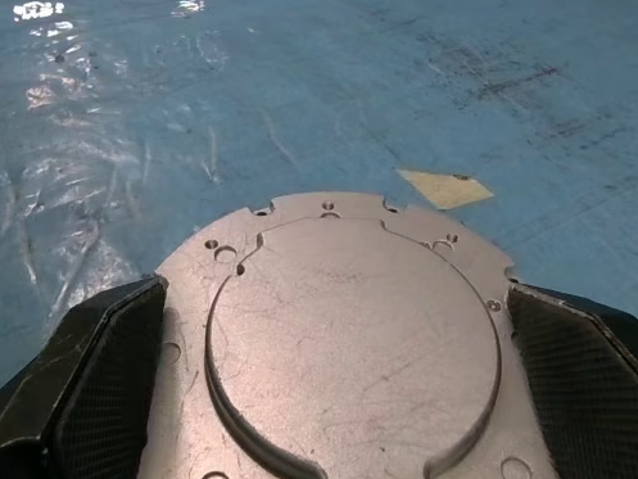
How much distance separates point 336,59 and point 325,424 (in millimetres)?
231

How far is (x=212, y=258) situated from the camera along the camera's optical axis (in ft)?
0.356

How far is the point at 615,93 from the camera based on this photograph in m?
0.254

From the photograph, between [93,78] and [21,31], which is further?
[21,31]

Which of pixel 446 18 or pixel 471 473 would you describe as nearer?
pixel 471 473

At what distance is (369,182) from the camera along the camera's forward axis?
199mm

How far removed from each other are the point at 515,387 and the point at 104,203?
15.2 cm

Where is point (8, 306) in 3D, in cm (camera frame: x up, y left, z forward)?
(-2.1, 9.6, 14.9)

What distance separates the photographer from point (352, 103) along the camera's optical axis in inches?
9.51

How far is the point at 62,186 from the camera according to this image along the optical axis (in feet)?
0.621

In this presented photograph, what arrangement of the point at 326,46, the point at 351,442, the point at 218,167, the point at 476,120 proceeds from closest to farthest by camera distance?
the point at 351,442, the point at 218,167, the point at 476,120, the point at 326,46

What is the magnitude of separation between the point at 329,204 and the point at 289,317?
0.126 feet

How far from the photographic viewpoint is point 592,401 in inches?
3.01

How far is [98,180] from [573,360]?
0.173 metres

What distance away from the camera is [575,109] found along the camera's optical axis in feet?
0.794

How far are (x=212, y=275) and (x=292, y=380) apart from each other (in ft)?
0.107

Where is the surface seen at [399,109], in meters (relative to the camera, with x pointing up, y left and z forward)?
(0.060, -0.037, 0.238)

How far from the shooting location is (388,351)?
3.48 inches

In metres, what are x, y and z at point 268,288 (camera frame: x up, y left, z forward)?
(-0.009, 0.010, 0.096)

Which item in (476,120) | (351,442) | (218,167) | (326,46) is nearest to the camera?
(351,442)

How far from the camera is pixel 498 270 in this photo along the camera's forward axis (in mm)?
111

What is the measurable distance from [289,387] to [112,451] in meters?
0.028

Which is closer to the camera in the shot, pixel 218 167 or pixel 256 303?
pixel 256 303
